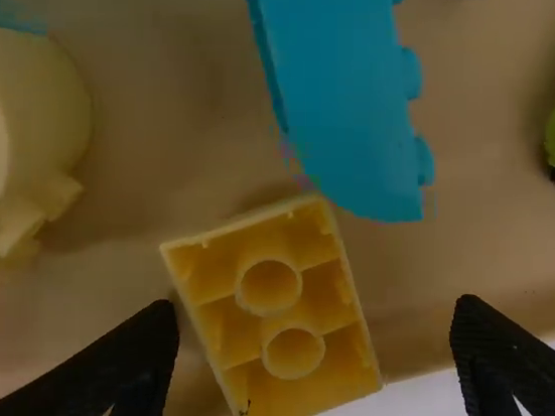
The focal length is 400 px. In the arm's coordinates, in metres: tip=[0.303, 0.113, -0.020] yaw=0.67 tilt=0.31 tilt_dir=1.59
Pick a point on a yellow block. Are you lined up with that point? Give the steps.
Yellow block: at (270, 299)
Where the gripper would land: (315, 320)
Error right in the image ≈ -0.012 m
Error up in the image ≈ 0.012 m
Image right, in the arm's axes = (cos(yaw), sin(yaw)) = (cos(0.67), sin(0.67)) = (0.784, 0.621)
Image up, in the arm's axes = (-sin(yaw), cos(yaw)) = (-0.621, 0.784)
Move = error right × image right + error up × image up = -0.012 × (0.784, 0.621) + 0.012 × (-0.621, 0.784) = (-0.017, 0.002) m
Goal = tip + move = (0.303, 0.113) + (-0.017, 0.002) = (0.286, 0.115) m
Length of the move = √((-0.017)² + 0.002²) = 0.017 m
Lined up (within 0.02 m)? 0.017 < 0.02, so yes
